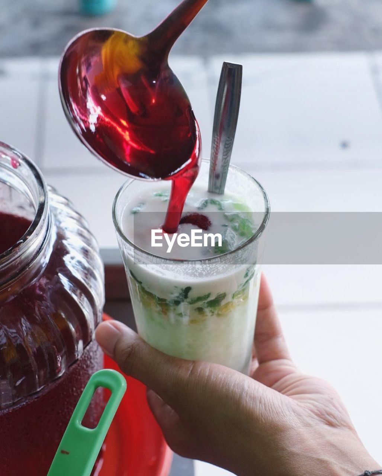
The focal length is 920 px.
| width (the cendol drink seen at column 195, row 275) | 0.07 metres |
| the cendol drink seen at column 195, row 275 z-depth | 0.45 metres |
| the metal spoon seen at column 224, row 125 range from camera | 0.44 metres |
